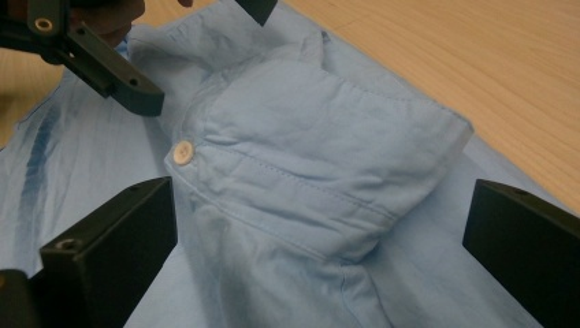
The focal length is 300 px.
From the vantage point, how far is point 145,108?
0.416 ft

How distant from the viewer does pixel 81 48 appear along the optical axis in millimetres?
118

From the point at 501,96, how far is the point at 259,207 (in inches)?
7.36

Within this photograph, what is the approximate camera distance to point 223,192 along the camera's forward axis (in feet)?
0.411

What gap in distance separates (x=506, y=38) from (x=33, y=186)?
36.9 cm

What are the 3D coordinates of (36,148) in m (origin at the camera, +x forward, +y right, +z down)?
(0.220, -0.189, -0.011)

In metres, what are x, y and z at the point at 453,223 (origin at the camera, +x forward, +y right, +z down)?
(0.146, 0.081, 0.030)

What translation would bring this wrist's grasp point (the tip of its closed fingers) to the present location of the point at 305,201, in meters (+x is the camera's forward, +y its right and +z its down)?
(0.005, -0.002, 0.008)

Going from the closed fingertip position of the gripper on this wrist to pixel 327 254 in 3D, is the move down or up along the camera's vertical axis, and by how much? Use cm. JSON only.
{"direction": "down", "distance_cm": 2.8}

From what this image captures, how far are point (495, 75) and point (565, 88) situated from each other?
0.041 meters

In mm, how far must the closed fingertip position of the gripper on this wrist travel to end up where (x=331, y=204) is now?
12

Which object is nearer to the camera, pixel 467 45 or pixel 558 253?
pixel 558 253

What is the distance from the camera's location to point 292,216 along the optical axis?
117 mm

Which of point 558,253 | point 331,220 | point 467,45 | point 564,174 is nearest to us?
point 558,253

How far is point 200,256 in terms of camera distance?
6.01 inches

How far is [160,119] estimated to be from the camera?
221 mm

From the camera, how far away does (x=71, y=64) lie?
0.120 metres

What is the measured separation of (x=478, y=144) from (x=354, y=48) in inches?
4.97

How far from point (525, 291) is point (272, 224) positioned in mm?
79

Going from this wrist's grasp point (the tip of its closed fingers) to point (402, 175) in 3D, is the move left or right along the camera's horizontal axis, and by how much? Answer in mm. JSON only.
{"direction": "right", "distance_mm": 36}

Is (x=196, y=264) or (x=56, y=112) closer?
(x=196, y=264)

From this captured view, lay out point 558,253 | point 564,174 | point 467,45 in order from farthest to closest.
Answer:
point 467,45 → point 564,174 → point 558,253

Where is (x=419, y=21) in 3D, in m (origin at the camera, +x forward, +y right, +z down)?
(0.269, 0.118, -0.130)

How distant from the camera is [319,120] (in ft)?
0.406

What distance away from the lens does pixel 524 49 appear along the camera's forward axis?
228 millimetres

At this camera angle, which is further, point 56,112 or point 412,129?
point 56,112

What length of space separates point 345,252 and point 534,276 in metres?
0.059
